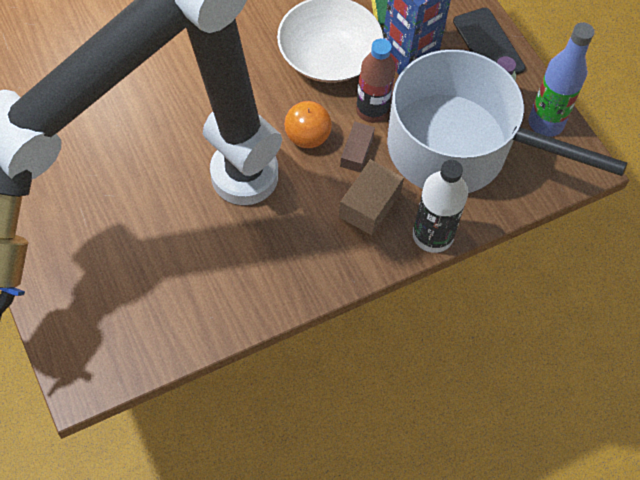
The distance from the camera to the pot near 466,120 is 1.66 m.
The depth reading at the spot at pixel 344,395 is 2.20 m.
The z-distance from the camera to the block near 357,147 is 1.60 m.
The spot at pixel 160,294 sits 1.50 m from the camera.
